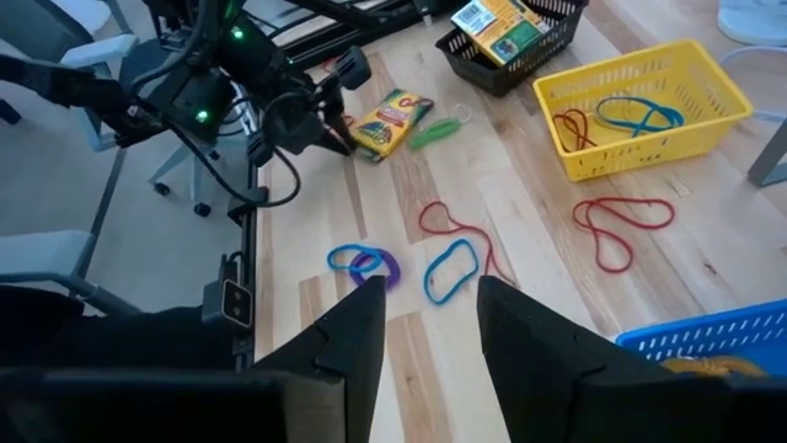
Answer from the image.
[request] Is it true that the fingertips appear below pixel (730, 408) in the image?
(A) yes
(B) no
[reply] B
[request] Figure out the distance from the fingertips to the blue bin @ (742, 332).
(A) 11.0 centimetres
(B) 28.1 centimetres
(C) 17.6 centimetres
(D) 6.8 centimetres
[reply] B
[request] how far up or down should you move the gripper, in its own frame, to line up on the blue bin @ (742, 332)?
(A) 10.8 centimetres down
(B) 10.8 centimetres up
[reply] A
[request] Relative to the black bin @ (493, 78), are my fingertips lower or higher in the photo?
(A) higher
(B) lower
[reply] B
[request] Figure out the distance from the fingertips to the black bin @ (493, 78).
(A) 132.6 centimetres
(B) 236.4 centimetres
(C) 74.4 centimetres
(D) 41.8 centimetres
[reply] D
